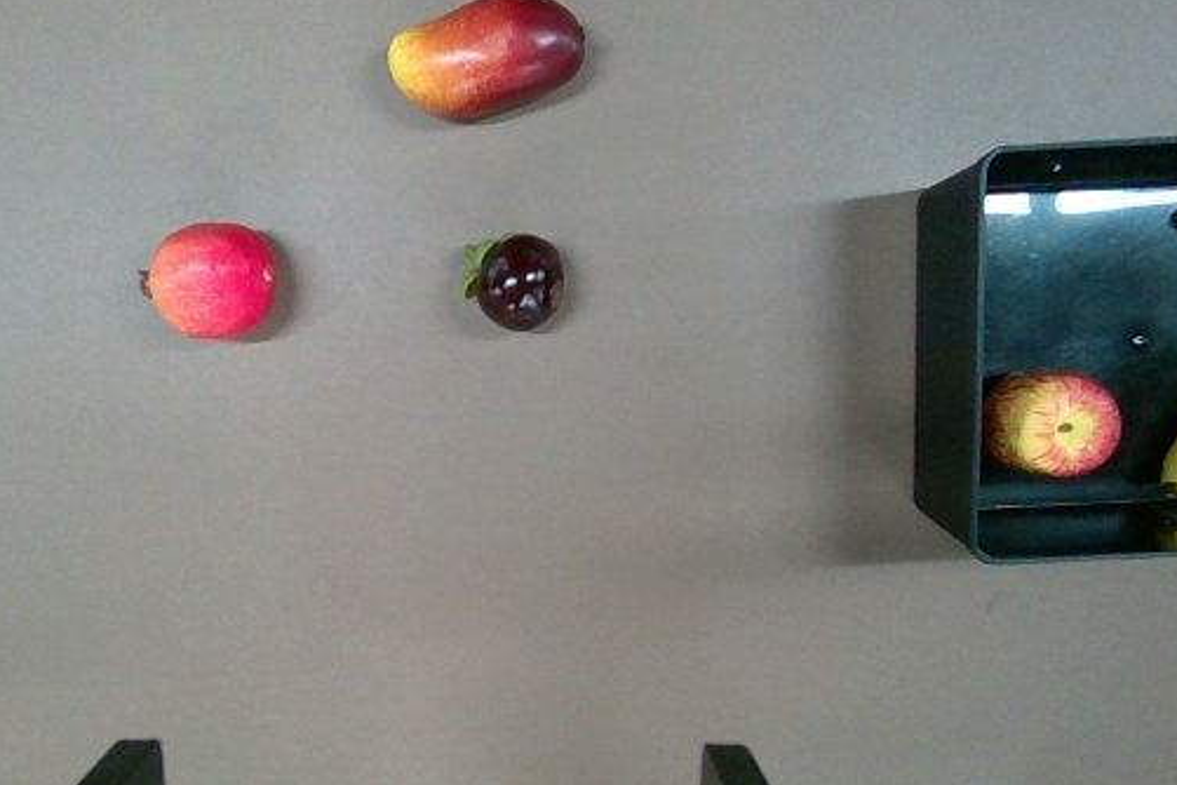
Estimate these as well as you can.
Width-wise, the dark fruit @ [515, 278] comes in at 6.1 centimetres.
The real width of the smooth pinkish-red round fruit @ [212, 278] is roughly 8.3 centimetres.
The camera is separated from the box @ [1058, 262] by 60.9 centimetres.
